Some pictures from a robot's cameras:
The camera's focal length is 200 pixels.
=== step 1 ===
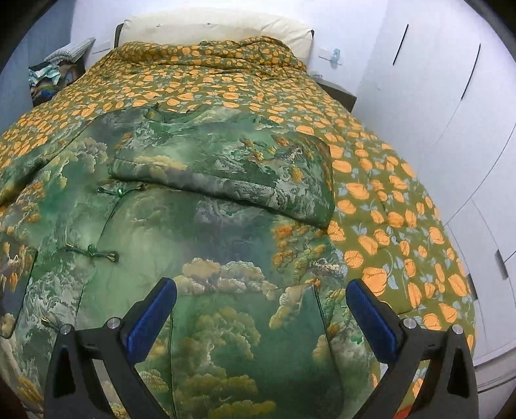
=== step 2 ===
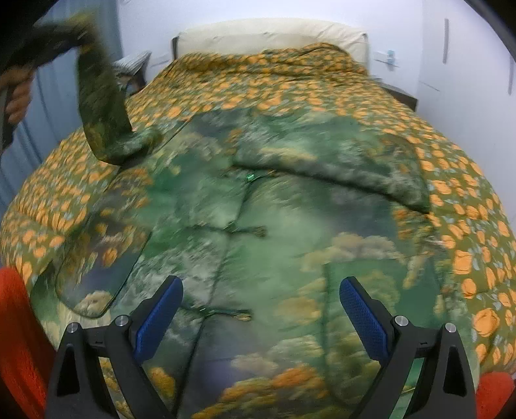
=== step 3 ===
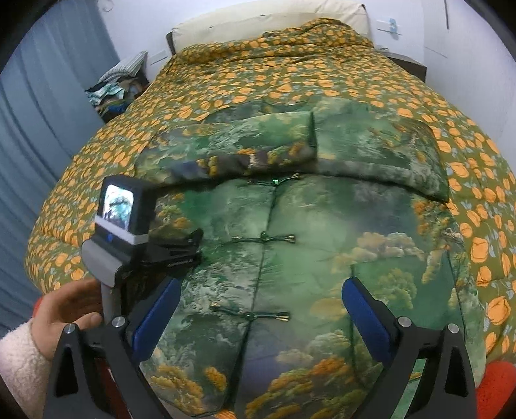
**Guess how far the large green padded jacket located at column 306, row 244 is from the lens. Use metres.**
0.220

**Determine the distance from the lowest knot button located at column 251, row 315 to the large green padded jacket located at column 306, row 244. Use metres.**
0.099

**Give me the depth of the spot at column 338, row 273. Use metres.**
0.192

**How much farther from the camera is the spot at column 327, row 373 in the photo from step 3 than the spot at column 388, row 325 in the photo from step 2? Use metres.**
0.068

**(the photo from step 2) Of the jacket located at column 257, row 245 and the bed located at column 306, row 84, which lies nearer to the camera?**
jacket

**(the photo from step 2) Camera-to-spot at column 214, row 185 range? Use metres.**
0.278

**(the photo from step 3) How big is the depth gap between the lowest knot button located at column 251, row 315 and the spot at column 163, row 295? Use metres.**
0.099

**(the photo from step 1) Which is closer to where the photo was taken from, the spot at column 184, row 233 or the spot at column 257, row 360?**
spot at column 257, row 360

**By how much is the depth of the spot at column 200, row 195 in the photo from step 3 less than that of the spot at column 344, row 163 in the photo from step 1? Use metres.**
0.064

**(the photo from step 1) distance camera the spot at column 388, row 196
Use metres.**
0.341

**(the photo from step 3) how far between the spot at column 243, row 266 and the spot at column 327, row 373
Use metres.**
0.151

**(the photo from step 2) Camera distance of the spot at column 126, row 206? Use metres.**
0.253

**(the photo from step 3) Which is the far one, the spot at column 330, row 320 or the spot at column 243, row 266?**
spot at column 243, row 266

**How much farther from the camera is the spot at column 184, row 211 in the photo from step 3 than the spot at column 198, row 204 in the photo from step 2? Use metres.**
0.063

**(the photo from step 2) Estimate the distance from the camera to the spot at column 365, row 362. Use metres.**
0.107

